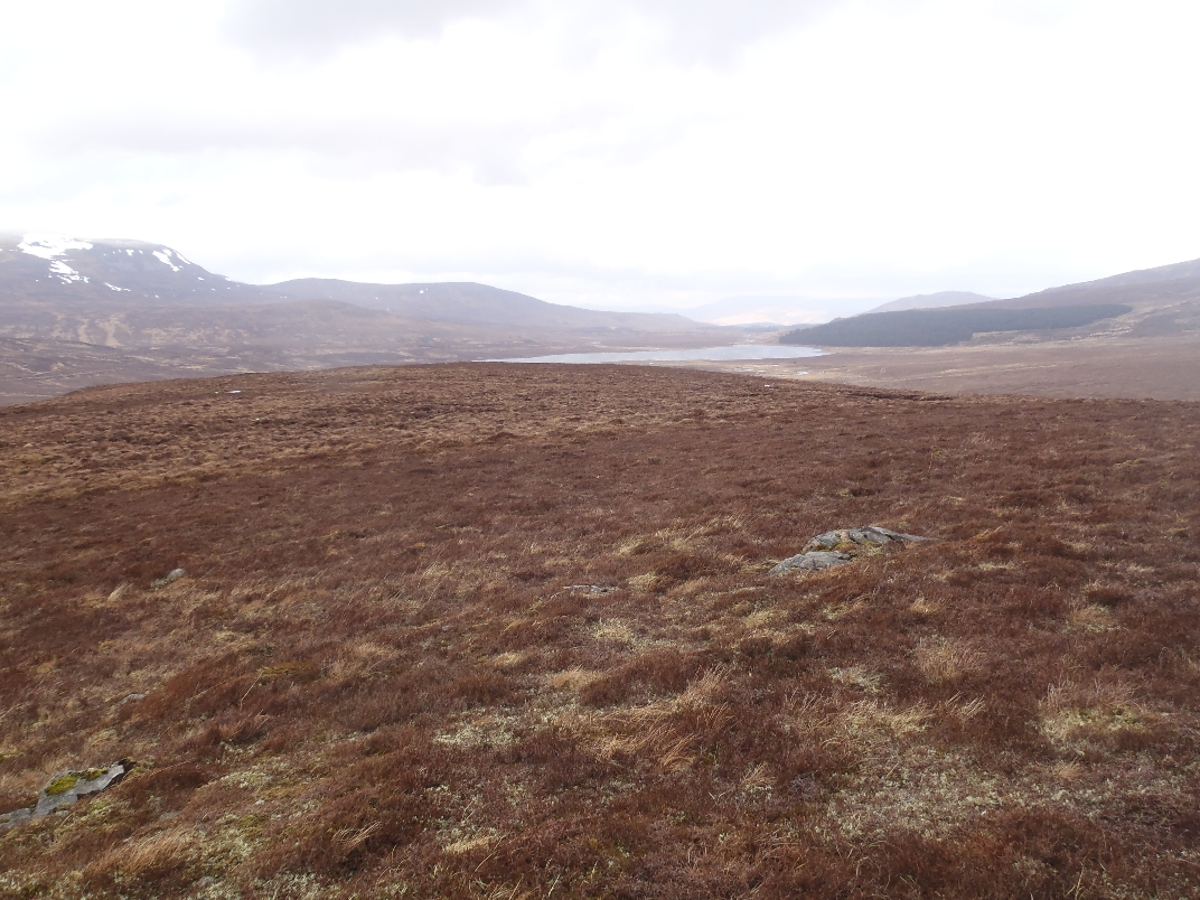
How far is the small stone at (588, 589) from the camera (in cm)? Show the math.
Endpoints: (565, 589), (619, 588)
Real size ≈ 37.9 cm
Size in the image = sqrt((619 - 565)^2 + (589 - 588)^2) = 54 px
Focal length ≈ 970 px
Depth = focal length * real size / size in the image = 970 * 37.9 / 54 = 680.8 cm
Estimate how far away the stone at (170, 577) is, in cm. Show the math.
Endpoints: (151, 588), (184, 569)
Real size ≈ 30.0 cm
Size in the image = sqrt((184 - 151)^2 + (588 - 569)^2) = 38 px
Depth = focal length * real size / size in the image = 970 * 30.0 / 38 = 765.8 cm
